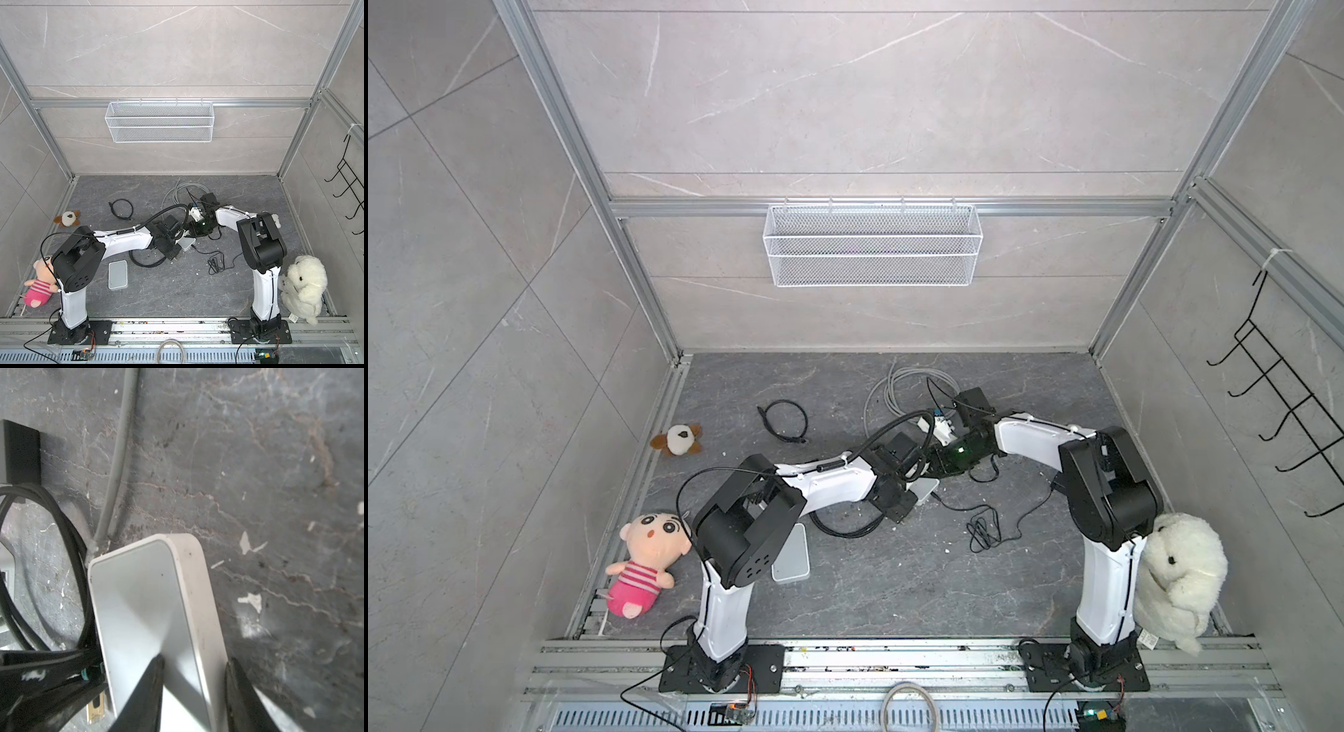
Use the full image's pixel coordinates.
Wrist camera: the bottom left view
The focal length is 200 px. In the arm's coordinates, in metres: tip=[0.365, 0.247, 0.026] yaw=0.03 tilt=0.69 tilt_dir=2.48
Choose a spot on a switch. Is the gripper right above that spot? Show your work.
Switch: pixel (142, 594)
Where the gripper would land: (193, 667)
Gap right in the picture ≈ -0.022 m
Gap up in the picture ≈ 0.031 m
Picture right, in the arm's axes = (cos(yaw), sin(yaw)) = (cos(0.03), sin(0.03)) = (1.000, 0.030)
Picture up, in the arm's axes = (-sin(yaw), cos(yaw)) = (-0.030, 1.000)
Move = gap right · picture right + gap up · picture up = -0.022 · (1.000, 0.030) + 0.031 · (-0.030, 1.000) = (-0.023, 0.030) m
Target = tip + move = (0.365, 0.247) + (-0.023, 0.030) = (0.342, 0.277) m
Distance to move = √((-0.023)² + 0.030²) = 0.038 m
Lined up (within 0.02 m)? 0.038 ≥ 0.02, so no
